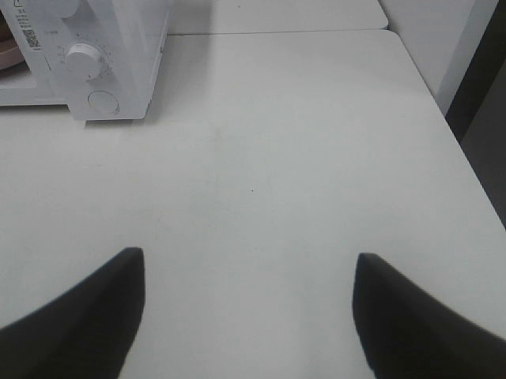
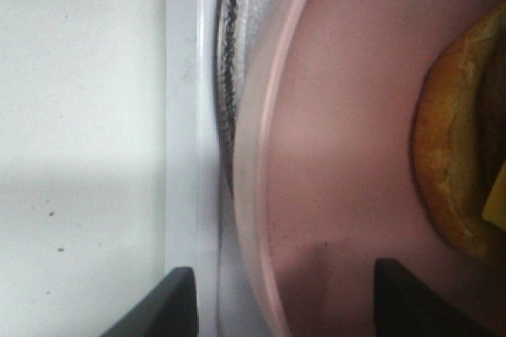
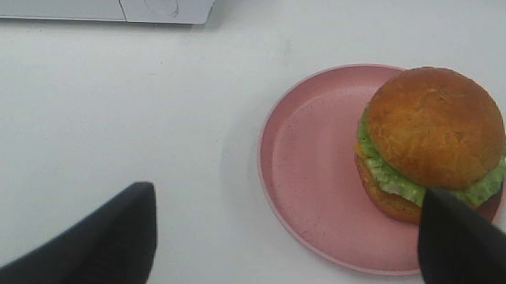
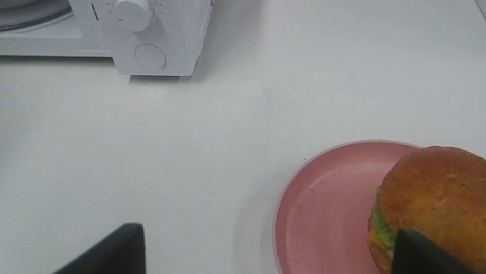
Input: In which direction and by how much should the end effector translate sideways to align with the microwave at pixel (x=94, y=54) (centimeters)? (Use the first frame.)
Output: For the microwave at pixel (x=94, y=54): 16.4 centimeters left.
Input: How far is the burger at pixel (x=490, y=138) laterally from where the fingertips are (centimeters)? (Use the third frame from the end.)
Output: About 7.8 centimeters right.
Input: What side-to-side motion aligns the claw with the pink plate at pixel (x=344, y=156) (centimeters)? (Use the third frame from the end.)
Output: I'd say 2.4 centimeters right.
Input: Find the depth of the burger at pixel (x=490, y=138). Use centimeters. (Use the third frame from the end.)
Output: It's 16.9 centimeters away.
